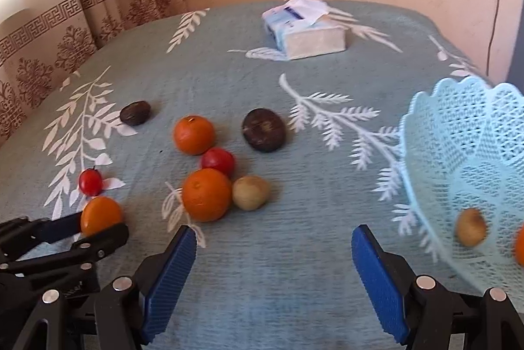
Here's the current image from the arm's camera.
Prompt: In this photo, which way should my eyes move to go from the brownish fruit at (x=471, y=226) to the pale fruit at (x=251, y=192), left or right?
A: left B: right
Response: A

Prompt: If the pale fruit at (x=251, y=192) started tipping sideways toward the brownish fruit at (x=471, y=226), which side of the pale fruit at (x=251, y=192), left or right as the camera sees it, would need a brace?
A: right B: left
Response: A

